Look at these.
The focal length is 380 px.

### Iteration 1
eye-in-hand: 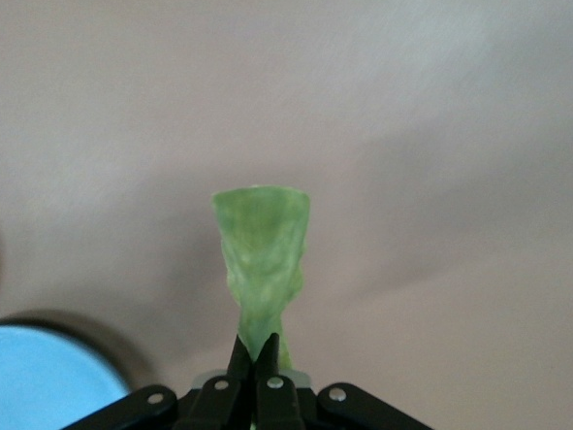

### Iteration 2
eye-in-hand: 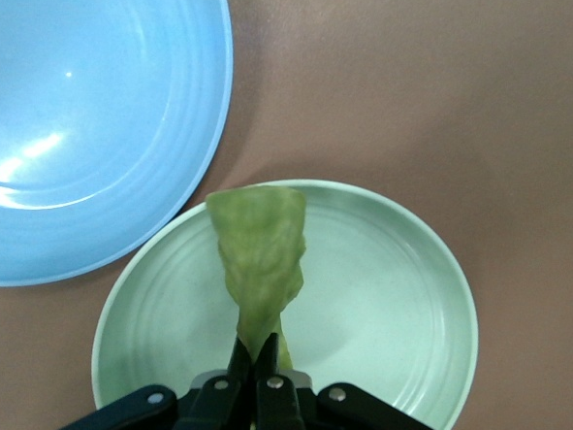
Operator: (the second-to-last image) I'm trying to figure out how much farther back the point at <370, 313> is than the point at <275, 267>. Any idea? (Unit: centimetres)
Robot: Around 16.9 centimetres.
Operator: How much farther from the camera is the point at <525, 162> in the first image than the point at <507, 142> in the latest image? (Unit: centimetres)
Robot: 6.9 centimetres.
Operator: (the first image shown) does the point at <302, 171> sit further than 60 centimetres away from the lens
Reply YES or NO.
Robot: NO.
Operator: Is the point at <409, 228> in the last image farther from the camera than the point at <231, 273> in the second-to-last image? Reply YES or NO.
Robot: YES.
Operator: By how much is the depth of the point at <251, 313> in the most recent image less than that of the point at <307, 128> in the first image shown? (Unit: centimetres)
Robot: 14.2 centimetres.
